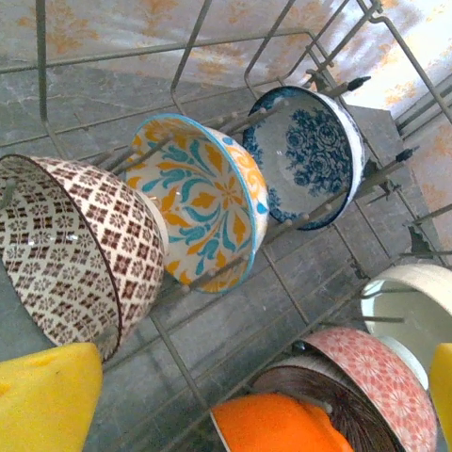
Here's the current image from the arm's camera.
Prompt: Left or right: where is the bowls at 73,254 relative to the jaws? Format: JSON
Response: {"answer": "left"}

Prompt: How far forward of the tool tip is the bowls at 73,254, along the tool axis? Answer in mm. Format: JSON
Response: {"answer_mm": 143}

